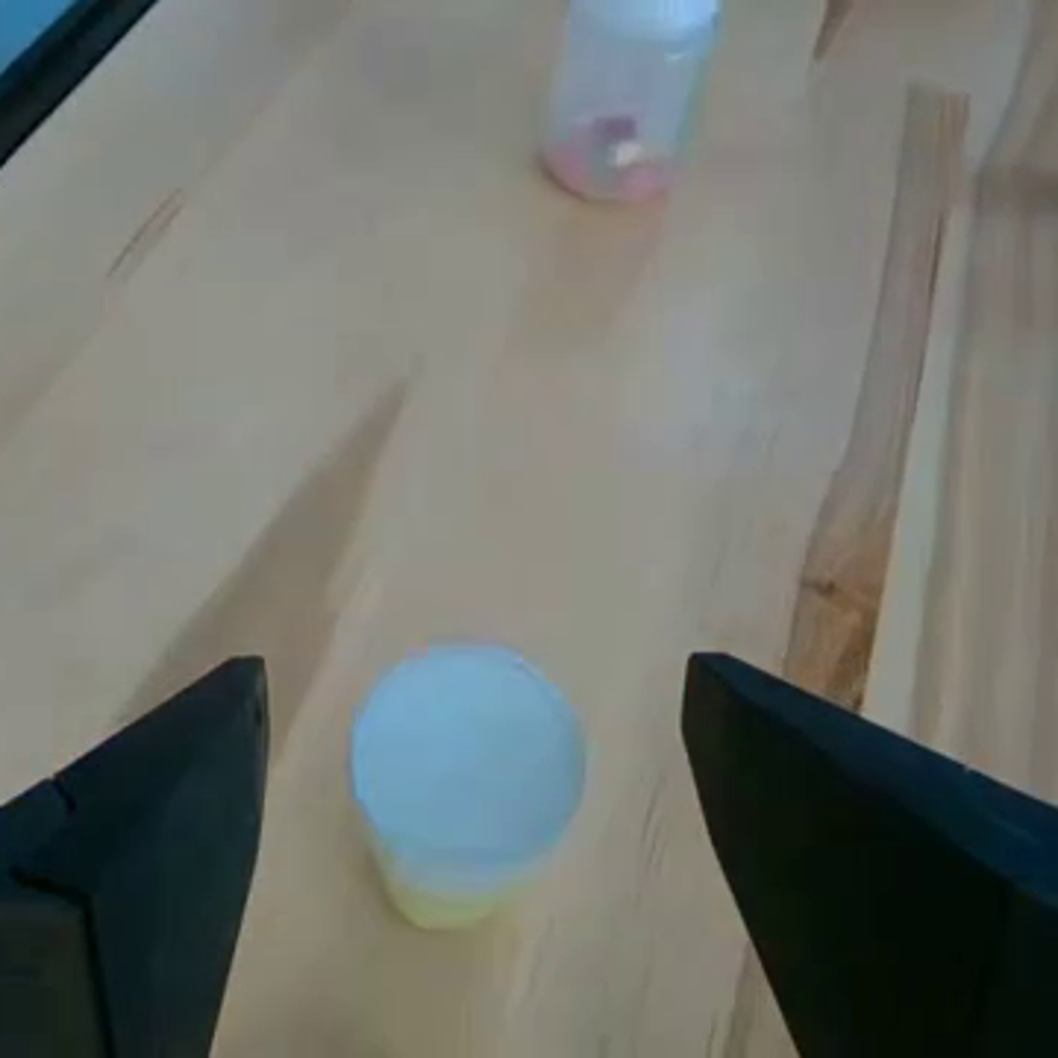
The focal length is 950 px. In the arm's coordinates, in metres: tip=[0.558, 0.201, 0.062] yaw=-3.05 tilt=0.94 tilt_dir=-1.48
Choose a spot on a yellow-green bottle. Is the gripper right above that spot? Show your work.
Yellow-green bottle: pixel (462, 783)
Spot straight below the gripper: (493, 692)
Error right in the image ≈ -0.004 m
Error up in the image ≈ -0.011 m
Image right, in the arm's axes = (cos(yaw), sin(yaw)) = (cos(-3.05), sin(-3.05)) = (-0.996, -0.091)
Image up, in the arm's axes = (-sin(yaw), cos(yaw)) = (0.091, -0.996)
Move = error right × image right + error up × image up = -0.004 × (-0.996, -0.091) + (-0.011) × (0.091, -0.996) = (0.003, 0.011) m
Target = tip + move = (0.558, 0.201) + (0.003, 0.011) = (0.561, 0.212) m
Distance to move = √(0.003² + 0.011²) = 0.011 m
Lined up (within 0.02 m)? 0.011 < 0.02, so yes
